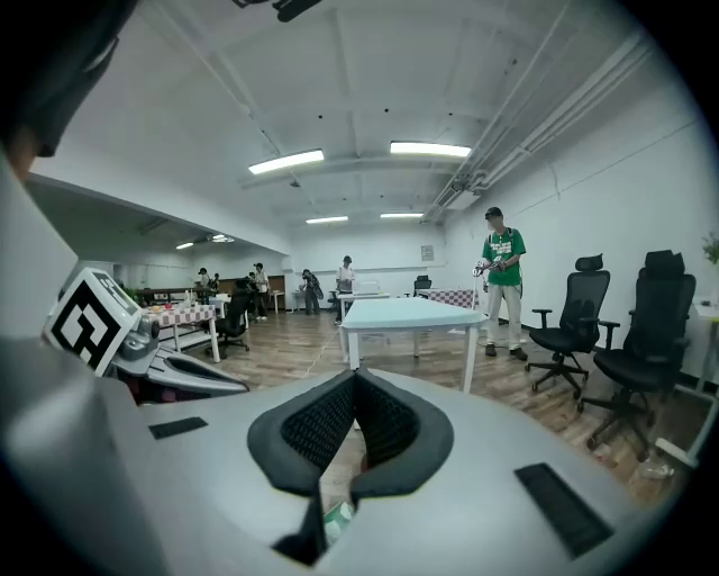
How do point x=242, y=312 and point x=442, y=313 compare, which is closer to the camera? -> point x=442, y=313
Estimate the real-world distance between point x=312, y=172 and point x=314, y=146. A rough figure will do. -> around 0.6 m
How far away from the viewer does point x=239, y=168 sit? A rough figure will do. -> around 2.8 m
How much distance separates the camera from point x=281, y=228? A rough figure will do. -> around 5.3 m
Does point x=314, y=146 fall at a range of less than 6 m from the camera? (Y/N) -> Y
Could you estimate how far point x=487, y=180 is from the camera? A rough figure will do. -> around 2.4 m
Give the depth of point x=312, y=172 relative to the camera. A rough figure will do. -> around 3.2 m
